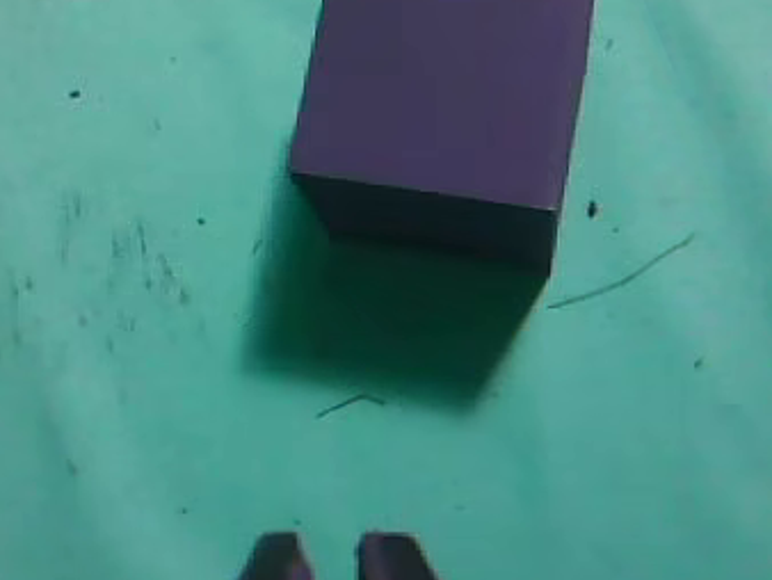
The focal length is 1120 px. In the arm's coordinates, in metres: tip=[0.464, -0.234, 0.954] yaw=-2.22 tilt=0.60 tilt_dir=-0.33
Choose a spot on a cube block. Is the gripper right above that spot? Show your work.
Cube block: pixel (444, 92)
Spot straight below the gripper: (443, 479)
Error right in the image ≈ 0.006 m
Error up in the image ≈ 0.081 m
Image right, in the arm's axes = (cos(yaw), sin(yaw)) = (cos(-2.22), sin(-2.22)) = (-0.605, -0.797)
Image up, in the arm's axes = (-sin(yaw), cos(yaw)) = (0.797, -0.605)
Move = error right * image right + error up * image up = 0.006 * (-0.605, -0.797) + 0.081 * (0.797, -0.605) = (0.061, -0.054) m
Target = tip + move = (0.464, -0.234) + (0.061, -0.054) = (0.525, -0.288) m
Distance to move = sqrt(0.061^2 + (-0.054)^2) = 0.081 m
Lined up (within 0.02 m)? 0.081 >= 0.02, so no
